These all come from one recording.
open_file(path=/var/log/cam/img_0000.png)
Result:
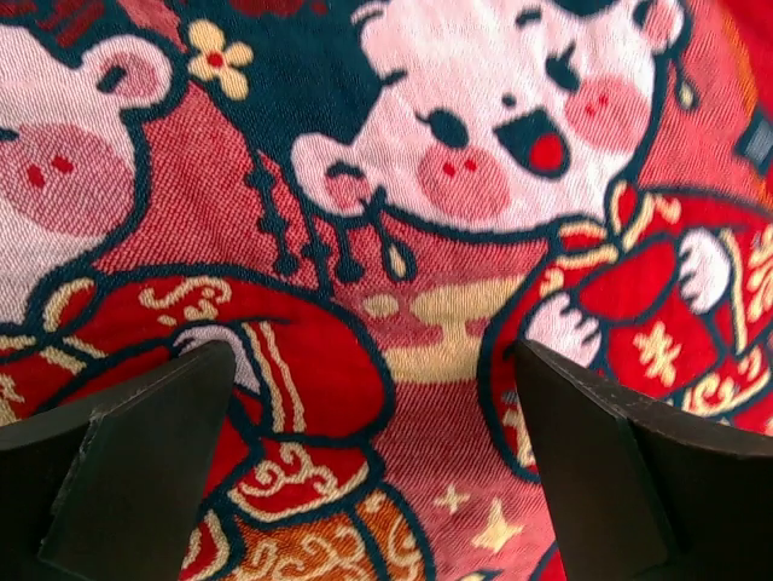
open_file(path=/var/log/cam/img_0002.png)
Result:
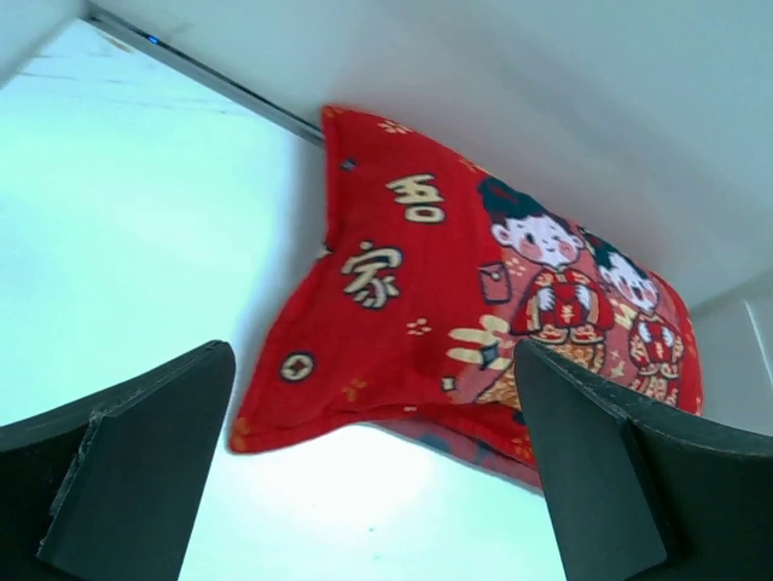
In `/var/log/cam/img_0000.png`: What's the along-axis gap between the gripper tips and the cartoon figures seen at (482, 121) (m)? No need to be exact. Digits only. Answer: 0.05
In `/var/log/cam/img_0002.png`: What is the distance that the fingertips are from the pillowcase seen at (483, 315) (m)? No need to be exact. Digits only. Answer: 0.37
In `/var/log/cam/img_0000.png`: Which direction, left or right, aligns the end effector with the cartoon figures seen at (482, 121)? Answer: right
